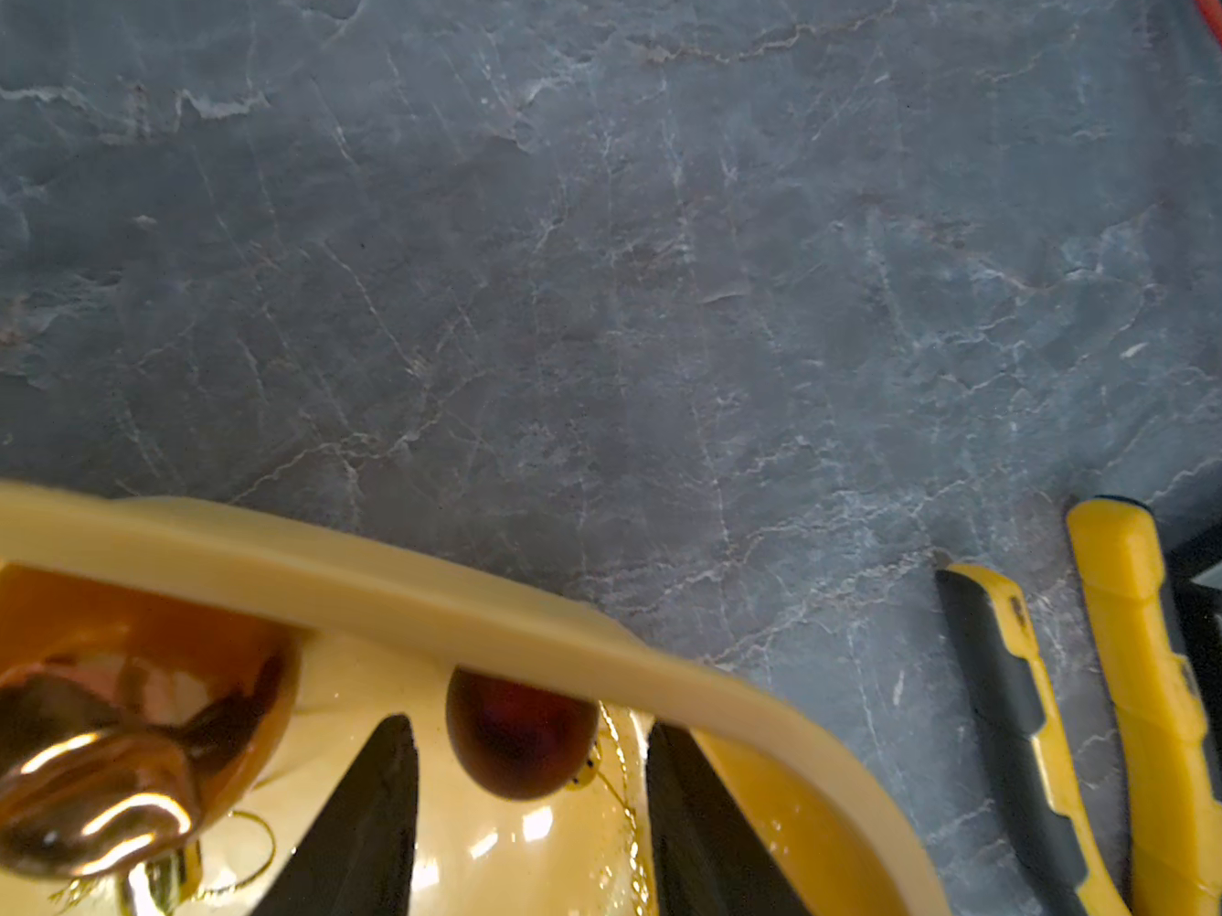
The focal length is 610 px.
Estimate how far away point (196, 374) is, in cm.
11.6
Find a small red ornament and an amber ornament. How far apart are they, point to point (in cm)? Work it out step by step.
Small red ornament: pixel (519, 735), depth: about 10.2 cm
Amber ornament: pixel (100, 718), depth: about 7.6 cm
Difference in the image plane: about 5.3 cm
Depth difference = 10.2 - 7.6 = 2.6 cm
Distance = sqrt(difference in the image plane^2 + depth difference^2) = sqrt(5.3^2 + 2.6^2) = 5.9 cm
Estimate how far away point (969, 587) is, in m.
0.134
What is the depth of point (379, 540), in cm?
12.2
